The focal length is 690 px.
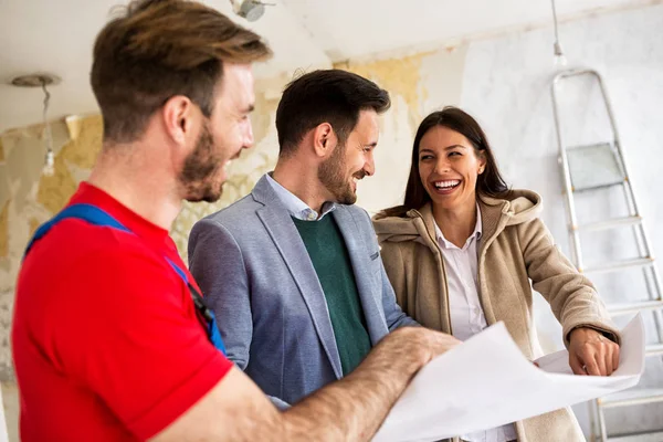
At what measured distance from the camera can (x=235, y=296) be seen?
1.34m

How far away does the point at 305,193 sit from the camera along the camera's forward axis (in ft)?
5.36

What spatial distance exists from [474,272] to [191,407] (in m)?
1.44

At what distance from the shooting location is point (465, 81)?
4555 millimetres

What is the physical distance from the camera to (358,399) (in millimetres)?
917

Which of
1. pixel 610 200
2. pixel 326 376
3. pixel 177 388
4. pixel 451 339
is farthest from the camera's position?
pixel 610 200

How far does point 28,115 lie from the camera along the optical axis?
16.6ft

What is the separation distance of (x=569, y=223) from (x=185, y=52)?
11.8 ft

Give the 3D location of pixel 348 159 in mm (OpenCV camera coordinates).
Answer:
(42, -151, 1686)

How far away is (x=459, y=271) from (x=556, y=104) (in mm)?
2602

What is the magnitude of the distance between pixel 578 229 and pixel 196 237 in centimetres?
310

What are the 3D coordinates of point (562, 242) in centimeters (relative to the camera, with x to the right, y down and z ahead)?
(146, 14, 432)

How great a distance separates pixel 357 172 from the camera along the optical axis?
67.2 inches

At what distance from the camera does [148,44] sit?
2.92ft

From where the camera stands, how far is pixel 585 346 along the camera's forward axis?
1.47 m

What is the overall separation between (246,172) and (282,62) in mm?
830

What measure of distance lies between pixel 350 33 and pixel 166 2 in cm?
354

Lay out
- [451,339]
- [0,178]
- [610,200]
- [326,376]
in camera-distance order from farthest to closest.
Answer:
[0,178] → [610,200] → [326,376] → [451,339]

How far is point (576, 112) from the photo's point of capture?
434 cm

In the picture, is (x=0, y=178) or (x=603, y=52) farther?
(x=0, y=178)

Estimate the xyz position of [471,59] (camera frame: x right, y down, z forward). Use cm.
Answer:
(93, -108, 456)

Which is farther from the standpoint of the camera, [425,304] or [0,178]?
[0,178]
